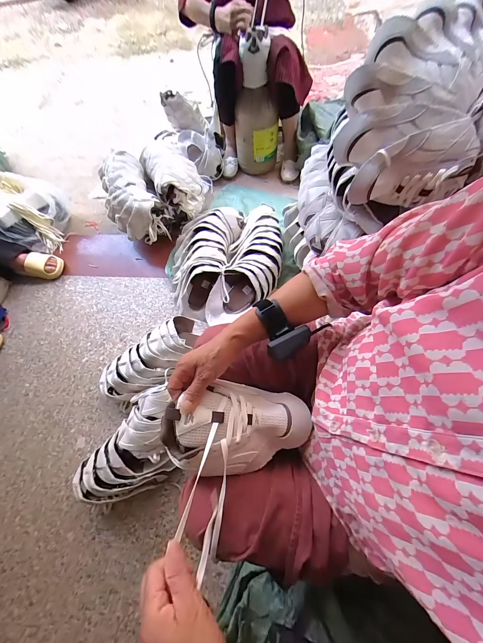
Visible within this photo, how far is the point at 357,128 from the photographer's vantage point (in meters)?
0.479

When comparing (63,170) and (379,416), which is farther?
(63,170)

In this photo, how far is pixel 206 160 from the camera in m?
1.242

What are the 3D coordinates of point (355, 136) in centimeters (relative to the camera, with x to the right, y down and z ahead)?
(22.1, -35.9, 48.0)

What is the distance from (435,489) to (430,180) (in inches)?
20.81

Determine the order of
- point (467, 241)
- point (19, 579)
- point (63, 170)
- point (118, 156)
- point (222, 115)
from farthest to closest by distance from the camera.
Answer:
point (63, 170), point (222, 115), point (118, 156), point (19, 579), point (467, 241)

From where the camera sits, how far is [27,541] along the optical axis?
2.418ft

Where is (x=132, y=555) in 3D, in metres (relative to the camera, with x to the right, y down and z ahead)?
(-0.308, 0.666, 0.704)

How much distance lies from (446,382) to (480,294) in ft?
0.212

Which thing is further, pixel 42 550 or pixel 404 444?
pixel 42 550

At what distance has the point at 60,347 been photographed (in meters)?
0.958

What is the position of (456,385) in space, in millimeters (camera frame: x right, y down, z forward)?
(149, 44, 172)

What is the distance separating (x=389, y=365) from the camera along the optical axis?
0.243 metres

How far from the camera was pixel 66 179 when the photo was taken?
4.807 feet

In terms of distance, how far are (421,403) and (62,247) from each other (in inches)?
55.45

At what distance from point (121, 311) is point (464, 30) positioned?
116.5 centimetres

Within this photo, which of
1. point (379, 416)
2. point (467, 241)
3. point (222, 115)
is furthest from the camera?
point (222, 115)

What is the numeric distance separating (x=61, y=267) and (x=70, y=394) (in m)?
0.557

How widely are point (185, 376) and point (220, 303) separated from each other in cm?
52.9

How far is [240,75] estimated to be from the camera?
3.285 ft

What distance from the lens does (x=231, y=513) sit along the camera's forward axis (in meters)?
0.352

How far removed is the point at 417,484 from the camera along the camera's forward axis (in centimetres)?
20.3
